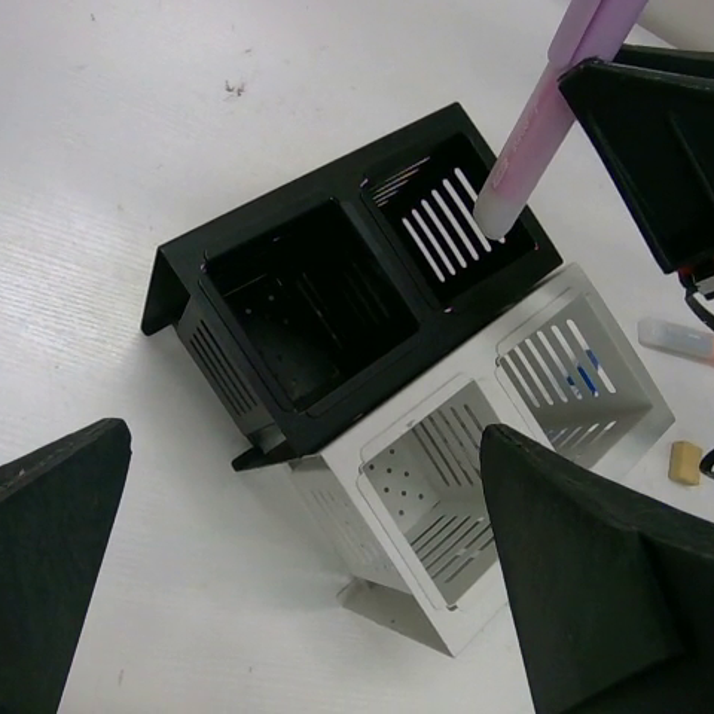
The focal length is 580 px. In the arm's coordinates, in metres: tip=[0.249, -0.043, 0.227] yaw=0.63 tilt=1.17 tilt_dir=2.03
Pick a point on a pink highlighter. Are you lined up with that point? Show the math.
Pink highlighter: pixel (594, 29)
Where the gripper would land, going straight down: (181, 479)
Gap right in the picture ~ 0.091 m
Gap up in the picture ~ 0.135 m
Picture right, in the arm's axes = (cos(yaw), sin(yaw)) = (cos(0.63), sin(0.63)) = (0.808, 0.589)
Picture up, in the arm's axes = (-sin(yaw), cos(yaw)) = (-0.589, 0.808)
Move = gap right * picture right + gap up * picture up = 0.091 * (0.808, 0.589) + 0.135 * (-0.589, 0.808) = (-0.006, 0.163) m
Goal = tip + move = (0.249, -0.043) + (-0.006, 0.163) = (0.243, 0.120) m
Distance to move = sqrt((-0.006)**2 + 0.163**2) = 0.163 m
Lined up (within 0.02 m)? 0.163 >= 0.02, so no
